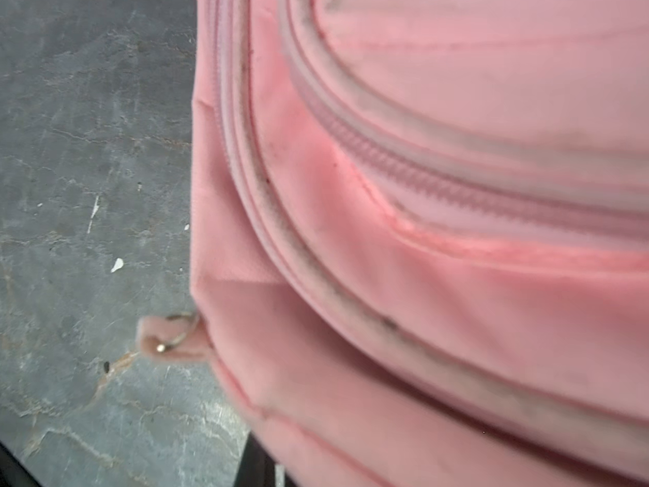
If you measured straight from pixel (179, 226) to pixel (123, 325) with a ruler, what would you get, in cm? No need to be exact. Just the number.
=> 7
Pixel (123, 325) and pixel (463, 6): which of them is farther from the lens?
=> pixel (123, 325)
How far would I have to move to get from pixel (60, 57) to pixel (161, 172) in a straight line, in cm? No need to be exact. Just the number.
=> 17
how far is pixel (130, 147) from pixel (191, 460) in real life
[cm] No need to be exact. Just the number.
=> 19
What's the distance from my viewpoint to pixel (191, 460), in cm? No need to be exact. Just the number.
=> 18
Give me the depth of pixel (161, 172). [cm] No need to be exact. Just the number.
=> 22
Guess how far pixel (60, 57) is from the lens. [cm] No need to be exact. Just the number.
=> 27
